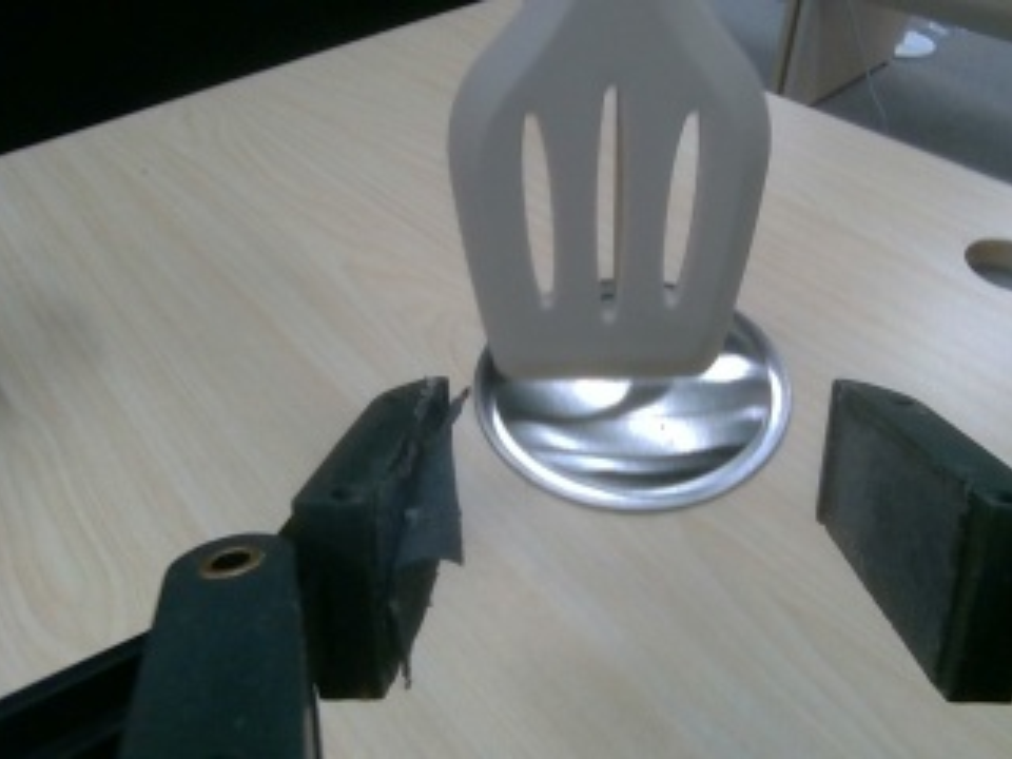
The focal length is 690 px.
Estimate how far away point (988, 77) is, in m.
1.983
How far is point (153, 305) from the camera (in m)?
0.368
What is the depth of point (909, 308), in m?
0.363
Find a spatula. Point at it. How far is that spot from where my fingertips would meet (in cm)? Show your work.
Where the fingertips would meet: at (629, 419), depth ≈ 11.2 cm
Spatula: at (646, 52), depth ≈ 14.7 cm
Forward = object depth - fingertip depth = 14.7 - 11.2 = 3.5 cm
Right of the fingertips ≈ 0.7 cm
Down from the fingertips ≈ -7.7 cm
Distance = √(forward² + right² + down²) = √(3.5² + 0.7² + (-7.7)²) = 8.5 cm
